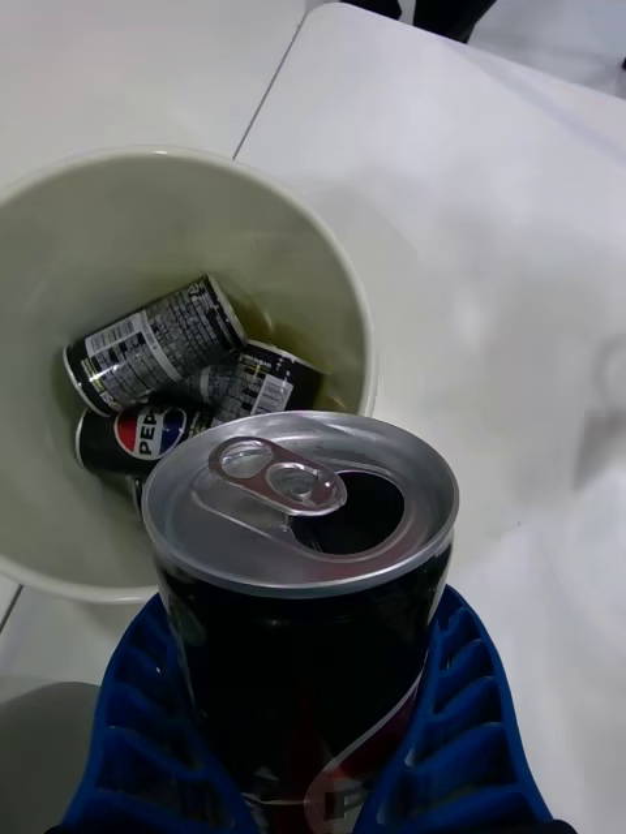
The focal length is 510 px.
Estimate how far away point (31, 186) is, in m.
0.24
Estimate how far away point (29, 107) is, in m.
0.51
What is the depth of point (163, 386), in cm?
31.8
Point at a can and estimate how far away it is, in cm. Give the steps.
Pixel: (123, 362)
Endpoints: (74, 388), (232, 309)
Size in the image = sqrt((232 - 74)^2 + (388 - 309)^2) = 177 px
Real size: about 10.6 cm
Depth = focal length * real size / size in the image = 510 * 10.6 / 177 = 30.5 cm
